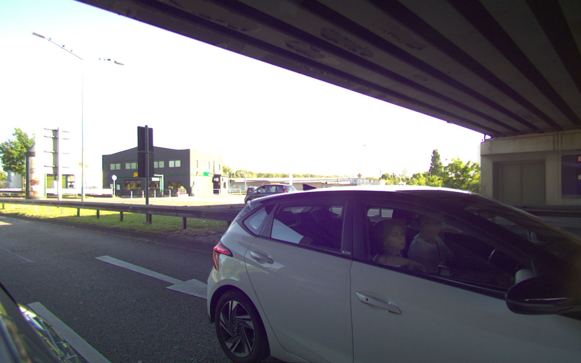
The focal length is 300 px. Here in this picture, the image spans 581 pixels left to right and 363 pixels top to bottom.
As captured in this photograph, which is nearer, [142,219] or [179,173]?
[142,219]

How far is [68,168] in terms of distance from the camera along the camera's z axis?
850 inches

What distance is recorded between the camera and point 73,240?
866cm

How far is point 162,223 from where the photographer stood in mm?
11285

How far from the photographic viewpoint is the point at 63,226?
12.0 m

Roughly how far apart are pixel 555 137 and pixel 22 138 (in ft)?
197

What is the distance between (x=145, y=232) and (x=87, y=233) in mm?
3022

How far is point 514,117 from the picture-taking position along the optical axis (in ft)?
54.1

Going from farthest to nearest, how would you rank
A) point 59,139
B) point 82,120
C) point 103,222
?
1. point 59,139
2. point 82,120
3. point 103,222

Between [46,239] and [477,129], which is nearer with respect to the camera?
[46,239]

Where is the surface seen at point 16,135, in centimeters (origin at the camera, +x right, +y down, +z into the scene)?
(-3841, -617, 4308)

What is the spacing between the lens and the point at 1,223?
1395cm

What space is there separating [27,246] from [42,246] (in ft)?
1.74

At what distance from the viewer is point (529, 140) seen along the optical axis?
1983 cm

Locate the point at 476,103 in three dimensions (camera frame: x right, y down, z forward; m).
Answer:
(8.53, -3.36, 13.54)

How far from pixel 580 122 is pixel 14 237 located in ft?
94.8

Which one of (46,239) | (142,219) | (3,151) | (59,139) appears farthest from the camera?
(3,151)

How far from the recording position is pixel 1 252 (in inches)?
282

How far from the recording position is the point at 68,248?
746cm

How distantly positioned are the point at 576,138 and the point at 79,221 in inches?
1060

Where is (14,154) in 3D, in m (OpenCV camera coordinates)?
(-38.11, -3.52, 42.33)

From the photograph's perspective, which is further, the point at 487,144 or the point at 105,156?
the point at 105,156

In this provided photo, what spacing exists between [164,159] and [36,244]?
43018 mm
